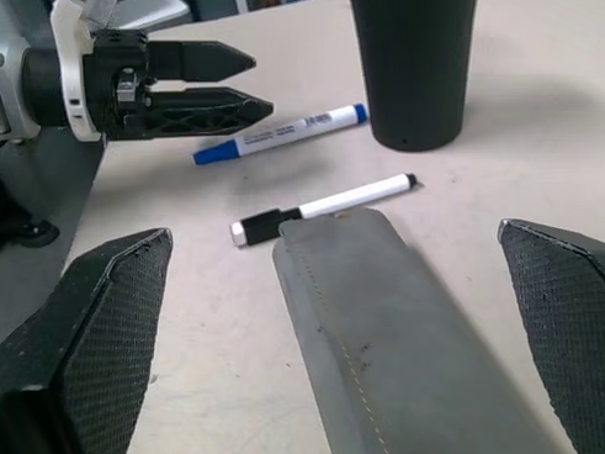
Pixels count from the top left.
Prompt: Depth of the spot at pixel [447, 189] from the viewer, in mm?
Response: approximately 294 mm

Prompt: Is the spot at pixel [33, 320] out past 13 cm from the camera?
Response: no

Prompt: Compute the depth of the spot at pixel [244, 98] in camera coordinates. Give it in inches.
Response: approximately 11 in

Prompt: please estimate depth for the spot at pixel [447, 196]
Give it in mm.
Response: approximately 289 mm

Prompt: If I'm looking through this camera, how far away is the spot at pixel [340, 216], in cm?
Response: approximately 24 cm

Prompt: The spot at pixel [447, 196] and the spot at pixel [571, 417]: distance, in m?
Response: approximately 0.22 m

